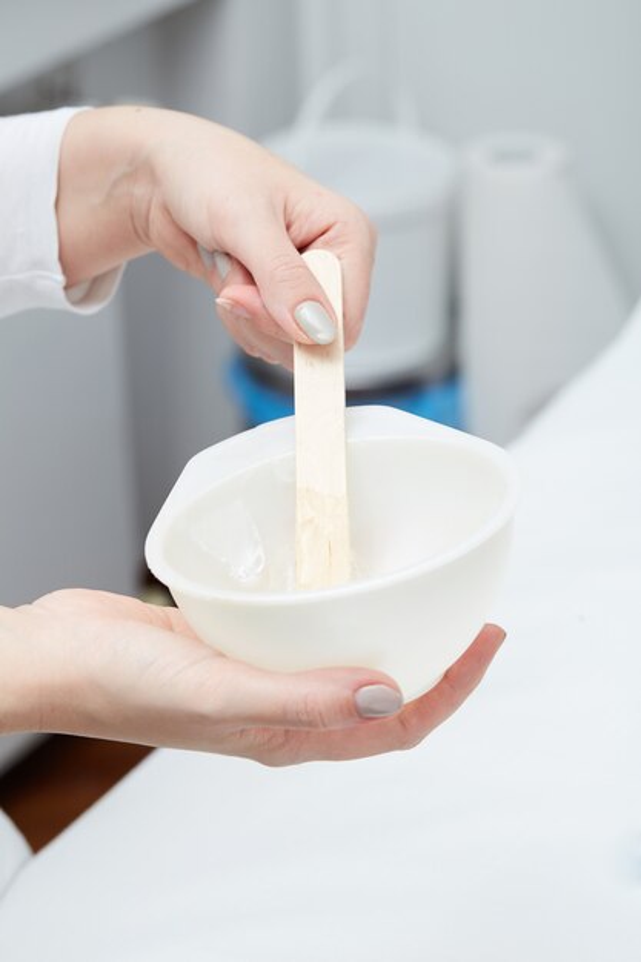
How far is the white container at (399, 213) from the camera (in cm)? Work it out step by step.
Edge pixels: (336, 67), (440, 376)
True size ≈ 23.9 cm
Apparent size = sqrt((440 - 336)^2 + (376 - 67)^2) = 326 px
Focal length ≈ 2740 px
Distance from the camera = focal length * true size / apparent size = 2740 * 23.9 / 326 = 200.9 cm
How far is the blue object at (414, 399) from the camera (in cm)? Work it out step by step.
Edge pixels: (233, 390), (460, 392)
True size ≈ 17.1 cm
Apparent size = sqrt((460 - 233)^2 + (392 - 390)^2) = 227 px
Distance from the camera = focal length * true size / apparent size = 2740 * 17.1 / 227 = 206.4 cm
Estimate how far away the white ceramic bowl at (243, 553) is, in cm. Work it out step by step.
Edge pixels: (145, 553), (509, 553)
True size ≈ 12.6 cm
Apparent size = 509 - 145 = 364 px
Distance from the camera = focal length * true size / apparent size = 2740 * 12.6 / 364 = 94.8 cm
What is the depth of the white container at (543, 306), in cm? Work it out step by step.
Edge pixels: (514, 133), (512, 439)
True size ≈ 22.2 cm
Apparent size = sqrt((514 - 512)^2 + (439 - 133)^2) = 306 px
Distance from the camera = focal length * true size / apparent size = 2740 * 22.2 / 306 = 198.8 cm
